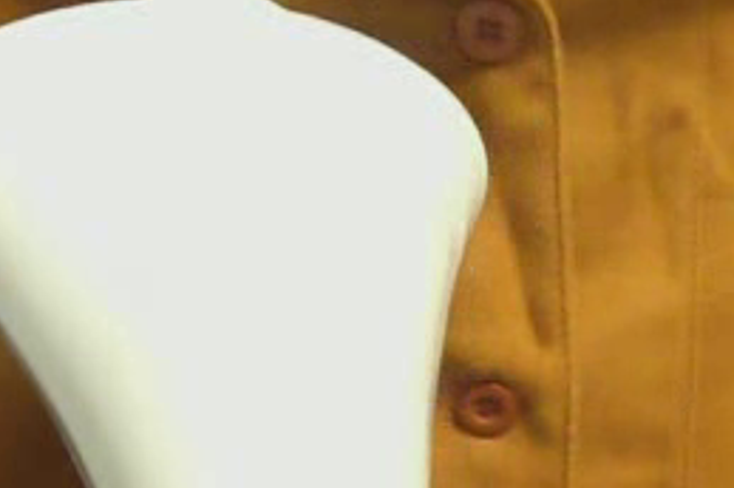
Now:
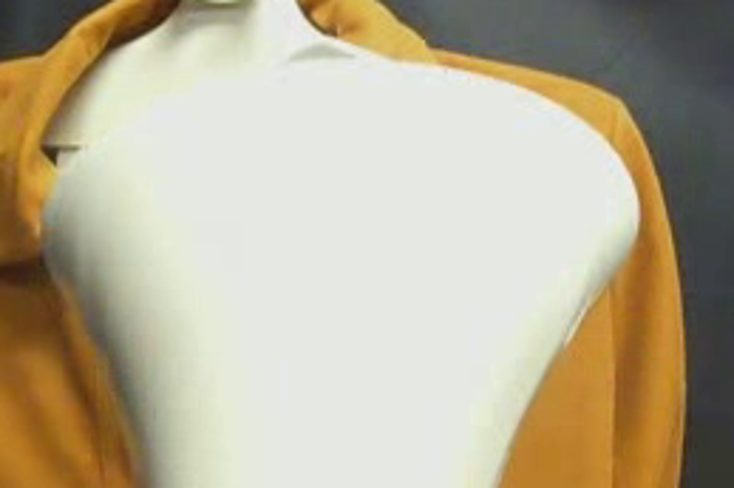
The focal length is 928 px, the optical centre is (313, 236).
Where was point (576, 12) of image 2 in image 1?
out of view
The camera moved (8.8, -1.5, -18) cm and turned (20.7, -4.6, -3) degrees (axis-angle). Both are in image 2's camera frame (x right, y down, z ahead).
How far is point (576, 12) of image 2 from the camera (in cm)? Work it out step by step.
Same point in image 1: out of view, so can't triangulate
Depth by eye ≈ 80.7 cm
